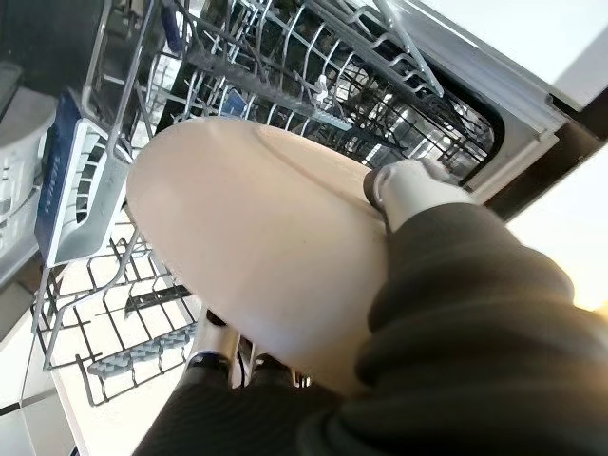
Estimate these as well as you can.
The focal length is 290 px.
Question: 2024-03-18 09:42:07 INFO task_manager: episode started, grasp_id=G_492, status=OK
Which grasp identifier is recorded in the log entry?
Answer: G_492

Question: Which of these is closer to the viewer: the surface at <599, 159> or the surface at <236, 169>?
Answer: surface at <236, 169>

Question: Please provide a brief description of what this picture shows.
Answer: A robotic gripper holds a pale plate over an open dishwasher with wire racks.

Question: Would the plate near <257, 247> be more than 2 inches from the camera in this shot?
Answer: Yes

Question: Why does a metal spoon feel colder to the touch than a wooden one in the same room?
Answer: Metal conducts heat away from the hand more quickly than wood does.

Question: If I drew a straight line from the surface at <599, 159> to the plate near <257, 247>, how long would it be (inches)? Just the number.
Answer: 11.2

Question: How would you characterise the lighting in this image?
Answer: Bright, with some overexposed areas.

